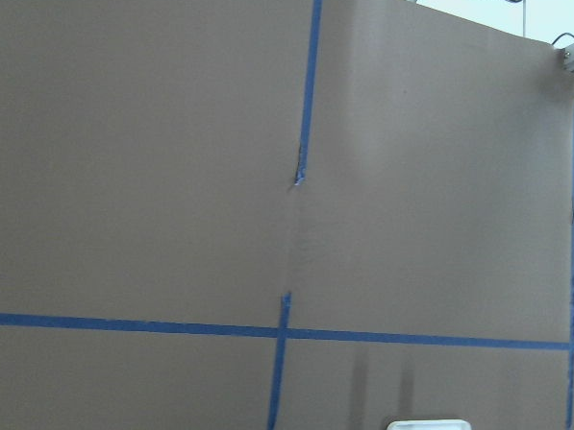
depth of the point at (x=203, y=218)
Approximately 0.442 metres.

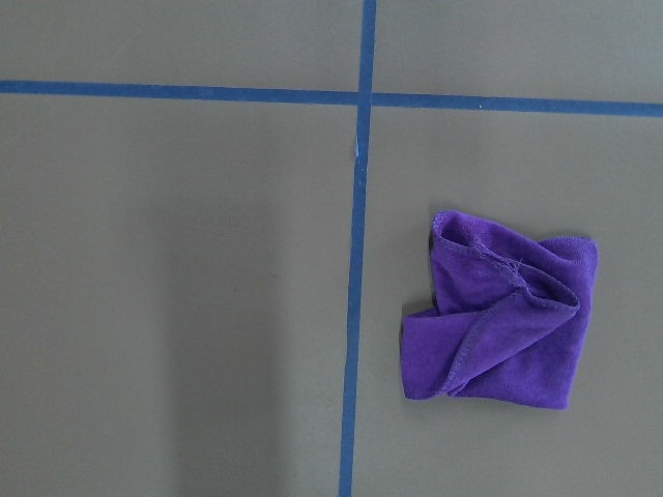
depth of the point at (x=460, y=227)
Approximately 0.351 metres.

